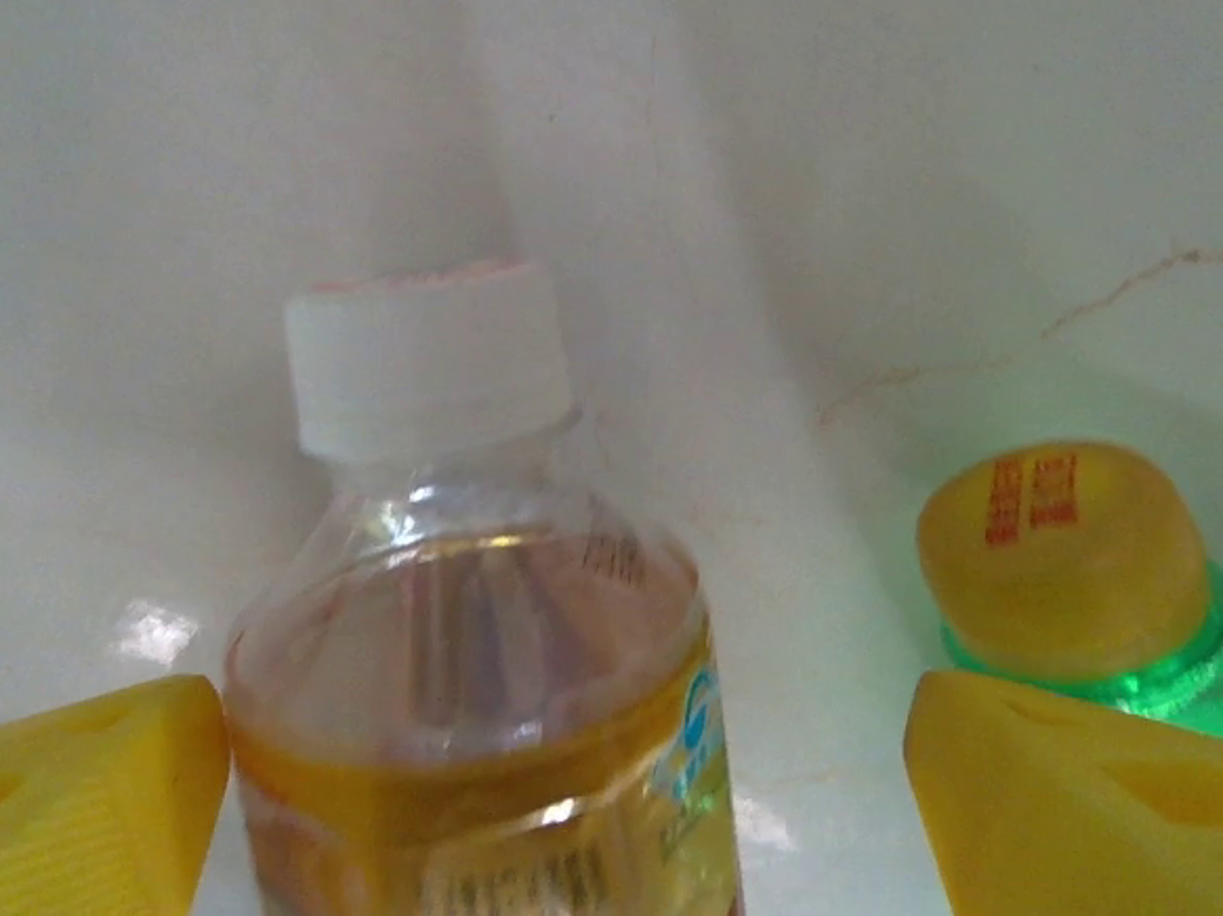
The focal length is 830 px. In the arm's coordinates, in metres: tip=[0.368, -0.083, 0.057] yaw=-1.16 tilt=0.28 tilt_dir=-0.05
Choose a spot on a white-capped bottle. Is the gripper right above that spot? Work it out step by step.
White-capped bottle: pixel (478, 688)
Going straight down, the gripper lands at: (565, 717)
Offset right in the picture ≈ -0.009 m
Offset up in the picture ≈ 0.009 m
Picture right, in the arm's axes = (cos(yaw), sin(yaw)) = (cos(-1.16), sin(-1.16)) = (0.399, -0.917)
Picture up, in the arm's axes = (-sin(yaw), cos(yaw)) = (0.917, 0.399)
Move = offset right × picture right + offset up × picture up = -0.009 × (0.399, -0.917) + 0.009 × (0.917, 0.399) = (0.005, 0.012) m
New position = tip + move = (0.368, -0.083) + (0.005, 0.012) = (0.373, -0.071) m
Distance to move = √(0.005² + 0.012²) = 0.013 m
Lined up (within 0.02 m)? 0.013 < 0.02, so yes
